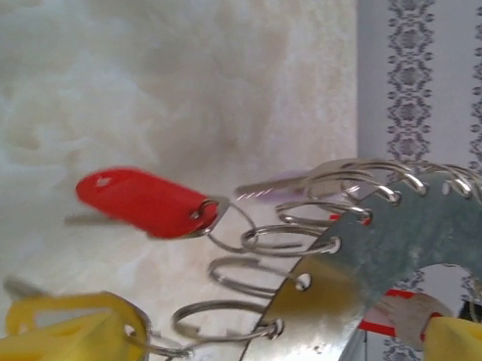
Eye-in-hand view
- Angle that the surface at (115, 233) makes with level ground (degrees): 0 deg
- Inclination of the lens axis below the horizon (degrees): 30 deg
